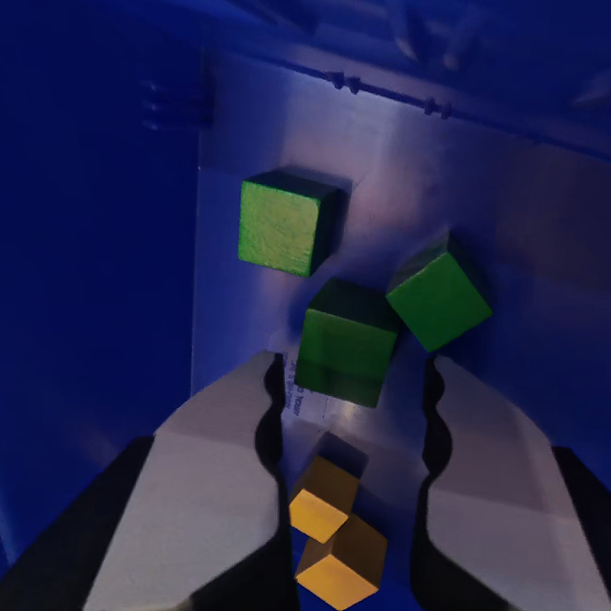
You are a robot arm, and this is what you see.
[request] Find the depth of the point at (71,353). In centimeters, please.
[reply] 11.5 cm
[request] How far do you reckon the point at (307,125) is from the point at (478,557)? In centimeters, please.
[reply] 11.1 cm
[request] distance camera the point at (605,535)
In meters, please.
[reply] 0.062 m
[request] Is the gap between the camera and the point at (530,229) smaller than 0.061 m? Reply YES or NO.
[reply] NO
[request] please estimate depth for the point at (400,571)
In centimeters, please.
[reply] 18.0 cm
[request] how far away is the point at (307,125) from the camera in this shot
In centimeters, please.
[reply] 12.9 cm
